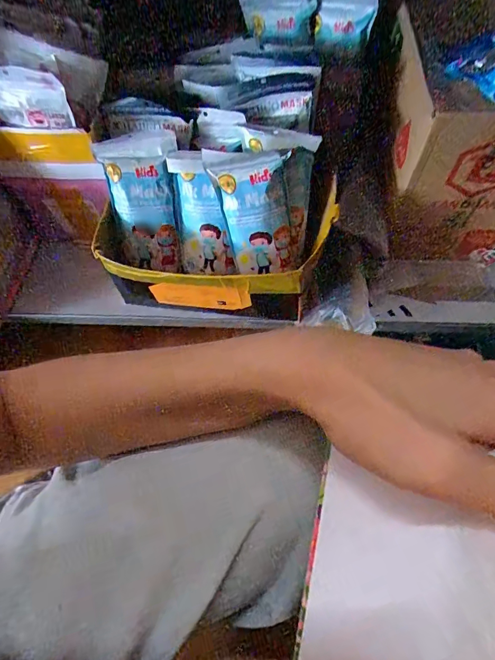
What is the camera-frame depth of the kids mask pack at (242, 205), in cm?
52.7
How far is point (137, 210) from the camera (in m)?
0.538
